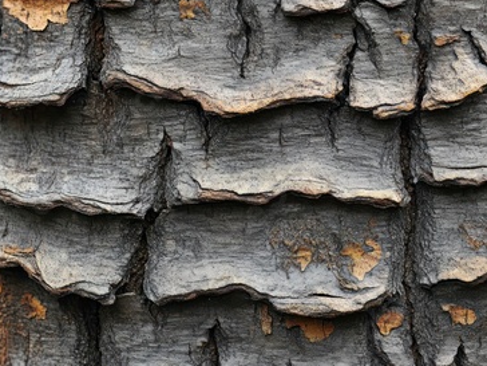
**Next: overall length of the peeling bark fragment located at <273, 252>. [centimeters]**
8.8 cm

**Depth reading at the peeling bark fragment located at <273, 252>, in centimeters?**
41.8 cm

